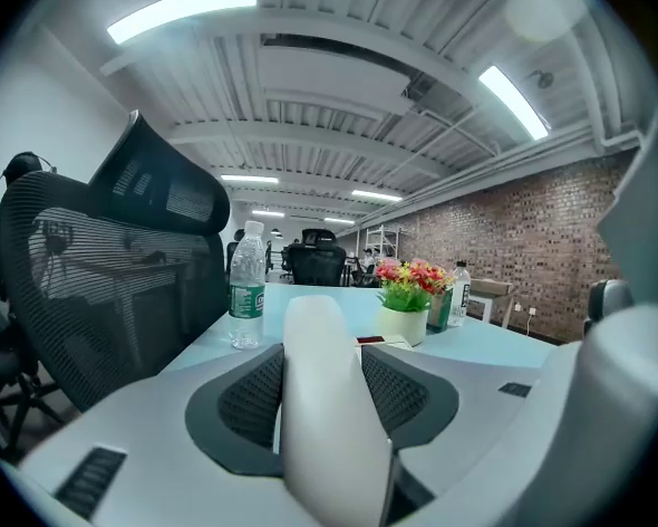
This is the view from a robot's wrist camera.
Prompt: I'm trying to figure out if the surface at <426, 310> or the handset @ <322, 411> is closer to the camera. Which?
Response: The handset @ <322, 411>.

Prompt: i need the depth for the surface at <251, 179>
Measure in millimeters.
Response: 2842 millimeters.

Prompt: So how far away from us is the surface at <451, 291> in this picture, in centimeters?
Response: 39.2 centimeters.

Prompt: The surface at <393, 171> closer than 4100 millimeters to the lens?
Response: Yes.

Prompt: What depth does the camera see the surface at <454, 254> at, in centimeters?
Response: 319.0 centimeters.

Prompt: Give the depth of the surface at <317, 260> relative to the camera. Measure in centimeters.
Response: 131.4 centimeters.

